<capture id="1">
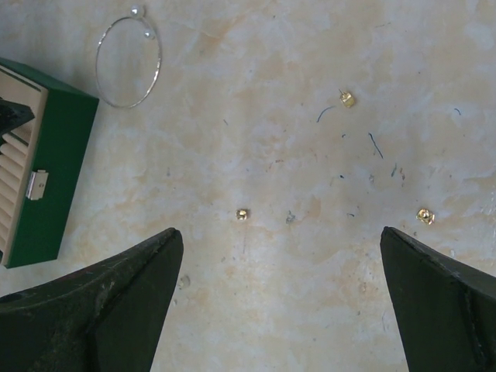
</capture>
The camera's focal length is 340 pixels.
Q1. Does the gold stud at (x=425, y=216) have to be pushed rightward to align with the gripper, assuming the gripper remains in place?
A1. no

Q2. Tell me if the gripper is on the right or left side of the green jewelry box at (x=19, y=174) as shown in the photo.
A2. right

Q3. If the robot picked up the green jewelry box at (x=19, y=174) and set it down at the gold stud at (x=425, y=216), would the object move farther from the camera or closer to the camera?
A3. closer

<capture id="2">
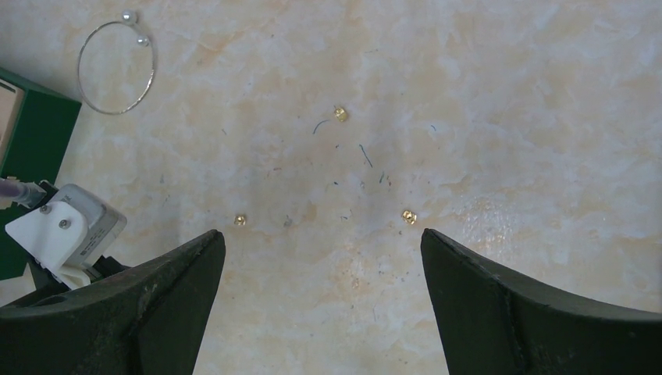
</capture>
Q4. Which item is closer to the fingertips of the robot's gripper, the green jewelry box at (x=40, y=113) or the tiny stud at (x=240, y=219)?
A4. the tiny stud

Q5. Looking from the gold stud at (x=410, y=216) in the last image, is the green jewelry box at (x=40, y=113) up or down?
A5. up

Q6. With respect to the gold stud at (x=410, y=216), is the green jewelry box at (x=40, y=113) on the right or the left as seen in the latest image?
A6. left

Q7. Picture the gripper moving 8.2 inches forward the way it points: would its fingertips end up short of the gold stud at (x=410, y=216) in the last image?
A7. no

